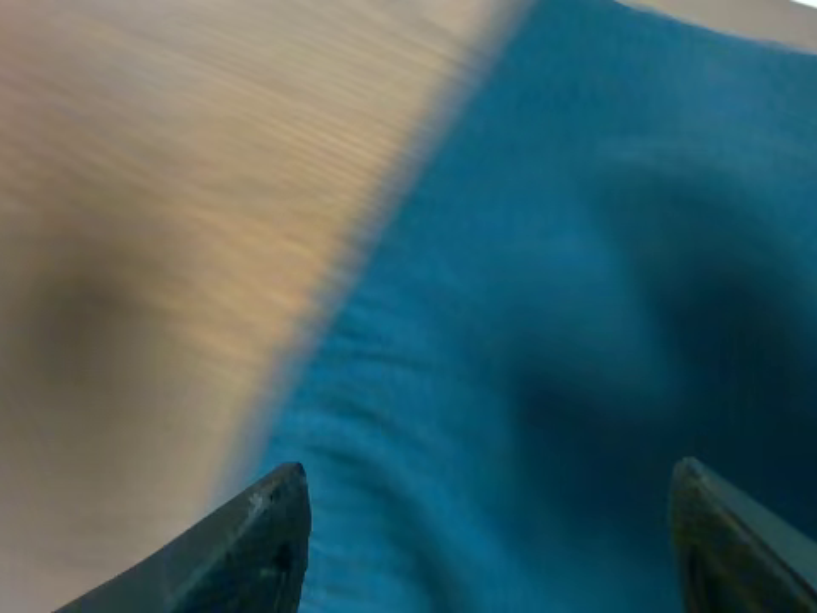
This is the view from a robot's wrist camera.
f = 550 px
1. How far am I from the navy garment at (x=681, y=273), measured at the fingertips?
20.7 centimeters.
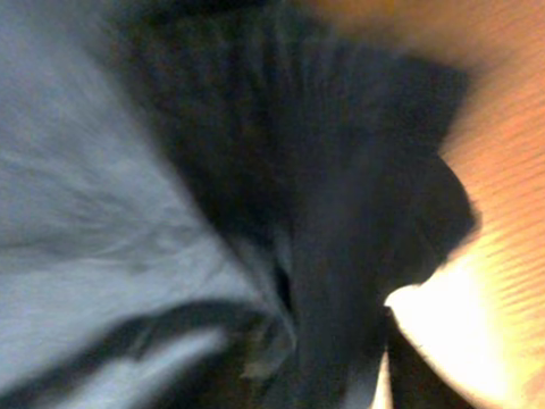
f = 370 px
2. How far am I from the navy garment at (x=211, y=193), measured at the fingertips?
7.0 centimeters.
